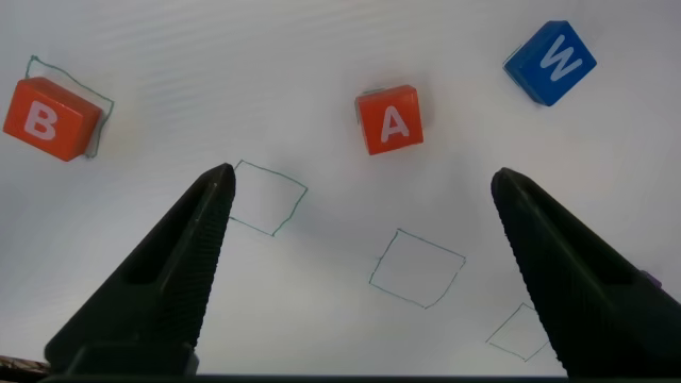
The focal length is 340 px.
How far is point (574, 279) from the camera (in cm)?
7.6
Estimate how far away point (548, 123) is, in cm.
19.9
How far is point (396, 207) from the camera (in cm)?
21.6
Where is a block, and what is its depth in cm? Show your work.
Position in the image: (551, 63)
Edge pixels: (530, 39), (573, 85)
Size in the image = √((573 - 530)² + (85 - 39)²) = 63 px
True size ≈ 3.3 cm
Depth = focal length · true size / size in the image = 340 · 3.3 / 63 = 17.8 cm
